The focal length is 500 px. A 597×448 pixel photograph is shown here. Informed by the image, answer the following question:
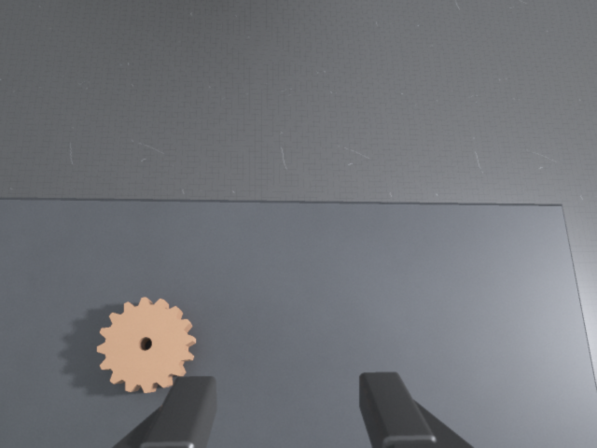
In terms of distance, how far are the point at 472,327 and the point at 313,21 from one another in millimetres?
897

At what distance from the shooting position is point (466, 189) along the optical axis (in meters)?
0.929

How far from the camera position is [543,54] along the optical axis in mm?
1039

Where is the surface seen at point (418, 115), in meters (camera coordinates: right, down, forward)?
(0.232, -0.211, 0.965)

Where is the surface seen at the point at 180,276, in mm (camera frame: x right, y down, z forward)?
(-54, 24, 230)

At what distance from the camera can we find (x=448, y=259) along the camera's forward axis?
0.805ft

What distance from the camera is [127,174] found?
2.856 feet

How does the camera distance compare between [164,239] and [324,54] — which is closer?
[164,239]

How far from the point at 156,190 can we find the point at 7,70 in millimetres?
359

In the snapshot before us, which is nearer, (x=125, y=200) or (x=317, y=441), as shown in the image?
(x=317, y=441)

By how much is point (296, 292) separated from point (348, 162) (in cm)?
70.9

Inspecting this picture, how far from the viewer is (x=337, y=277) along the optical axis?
23.7 cm

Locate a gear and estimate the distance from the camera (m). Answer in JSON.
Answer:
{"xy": [133, 342], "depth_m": 0.206}

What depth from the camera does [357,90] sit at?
3.177 ft

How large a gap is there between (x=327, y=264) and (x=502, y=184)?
79.9cm

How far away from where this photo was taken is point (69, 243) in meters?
0.229

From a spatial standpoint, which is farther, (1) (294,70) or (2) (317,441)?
(1) (294,70)

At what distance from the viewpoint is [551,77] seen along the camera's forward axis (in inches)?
40.34
